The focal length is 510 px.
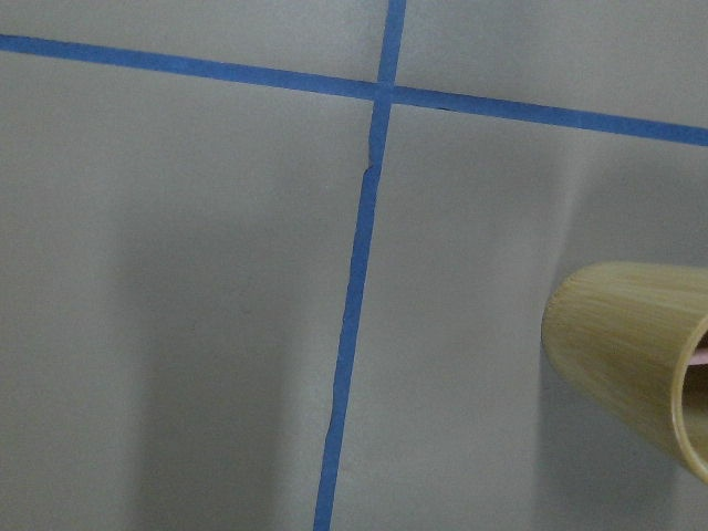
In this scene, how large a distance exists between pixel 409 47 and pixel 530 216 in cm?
12.1

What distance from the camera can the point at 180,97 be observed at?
0.300 m

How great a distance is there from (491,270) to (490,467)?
0.120 meters

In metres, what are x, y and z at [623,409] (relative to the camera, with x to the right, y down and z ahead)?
(0.115, 0.063, 0.220)

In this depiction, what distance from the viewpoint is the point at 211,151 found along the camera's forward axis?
0.301 m

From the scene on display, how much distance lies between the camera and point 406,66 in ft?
0.976

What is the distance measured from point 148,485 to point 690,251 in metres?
0.356

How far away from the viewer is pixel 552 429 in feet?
1.015

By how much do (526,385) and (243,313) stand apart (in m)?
0.175

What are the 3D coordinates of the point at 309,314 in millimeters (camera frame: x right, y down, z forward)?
(-28, 31, 307)

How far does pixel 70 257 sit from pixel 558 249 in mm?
290

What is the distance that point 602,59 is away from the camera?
11.66 inches

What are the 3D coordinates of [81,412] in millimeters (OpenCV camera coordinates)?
(-167, 90, 311)

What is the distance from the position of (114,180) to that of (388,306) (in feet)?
0.587

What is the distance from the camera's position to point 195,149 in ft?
0.988

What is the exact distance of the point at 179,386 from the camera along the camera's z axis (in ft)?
1.017

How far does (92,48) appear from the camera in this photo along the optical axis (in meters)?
0.298

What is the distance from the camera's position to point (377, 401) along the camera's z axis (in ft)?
1.015
